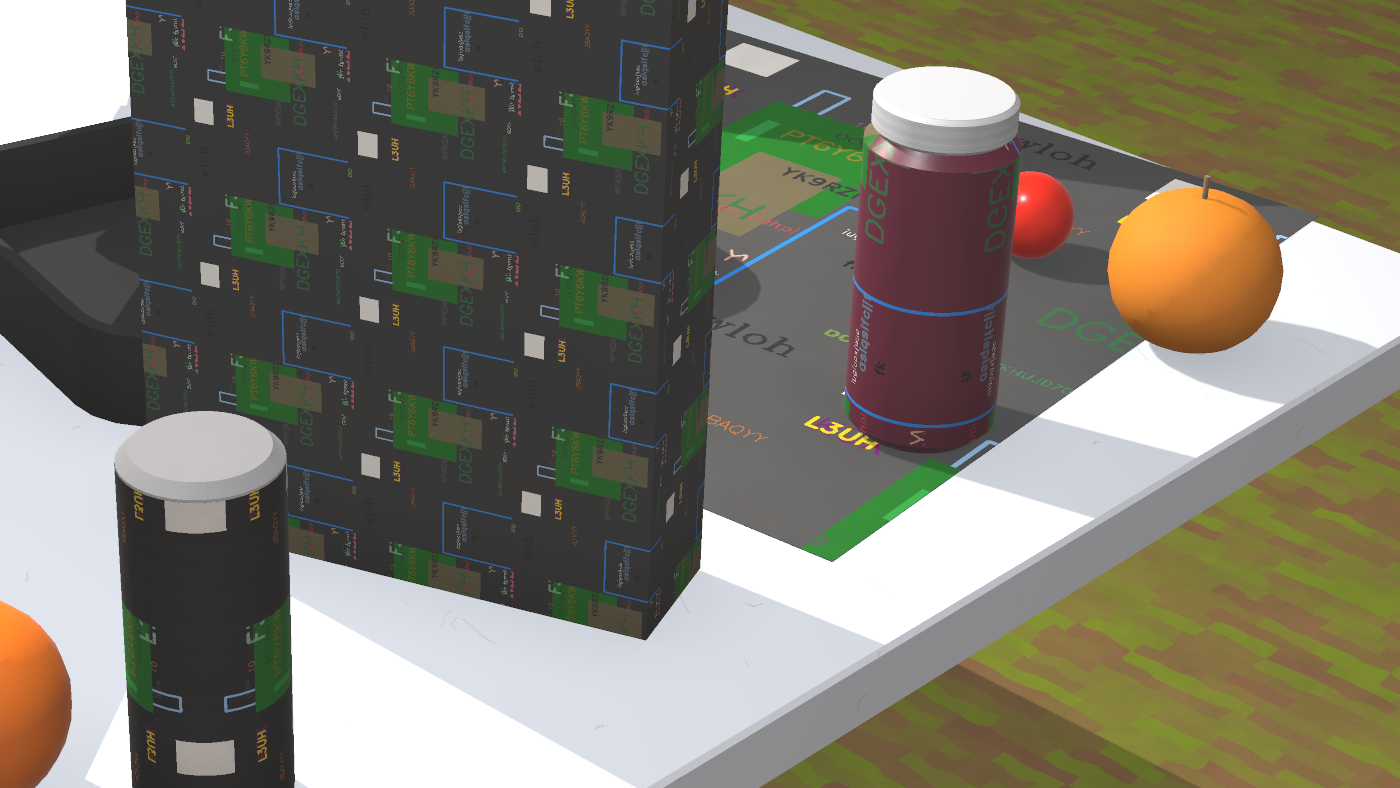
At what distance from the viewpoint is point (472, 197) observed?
3.470ft

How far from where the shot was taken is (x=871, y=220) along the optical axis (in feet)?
3.955

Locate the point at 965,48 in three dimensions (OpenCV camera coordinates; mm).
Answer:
(283, -369, 3281)

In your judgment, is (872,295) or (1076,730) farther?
(1076,730)

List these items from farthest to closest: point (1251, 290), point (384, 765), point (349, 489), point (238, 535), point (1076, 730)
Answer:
point (1076, 730) → point (1251, 290) → point (349, 489) → point (384, 765) → point (238, 535)

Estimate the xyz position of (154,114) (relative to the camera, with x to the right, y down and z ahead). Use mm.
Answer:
(-194, -99, 1091)

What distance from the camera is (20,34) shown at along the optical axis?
159.4cm

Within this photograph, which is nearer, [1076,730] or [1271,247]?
[1271,247]

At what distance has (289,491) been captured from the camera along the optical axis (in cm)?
114.4

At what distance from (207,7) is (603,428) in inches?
7.89

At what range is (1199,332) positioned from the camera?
1301 millimetres

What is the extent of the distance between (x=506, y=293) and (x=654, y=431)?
0.070 meters

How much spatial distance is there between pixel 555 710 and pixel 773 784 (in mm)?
1034

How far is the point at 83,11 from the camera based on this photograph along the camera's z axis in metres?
1.626

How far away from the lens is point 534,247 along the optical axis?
1.057 m

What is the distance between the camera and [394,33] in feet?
3.413

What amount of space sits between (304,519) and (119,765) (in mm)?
146
